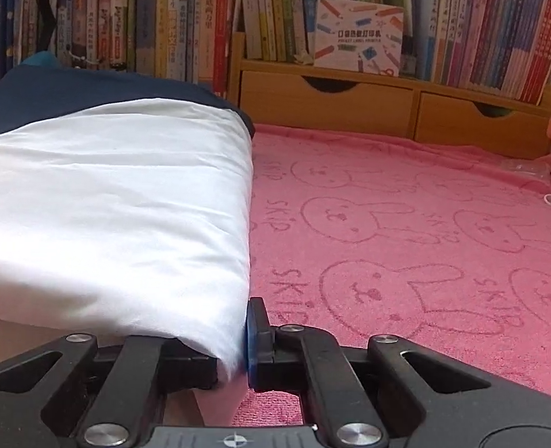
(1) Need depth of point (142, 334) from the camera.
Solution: 9.7 cm
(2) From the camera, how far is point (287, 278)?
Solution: 24.1 cm
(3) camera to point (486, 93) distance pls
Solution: 56.5 cm
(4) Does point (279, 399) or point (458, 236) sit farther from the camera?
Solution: point (458, 236)
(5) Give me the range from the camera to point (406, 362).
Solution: 8.1 cm
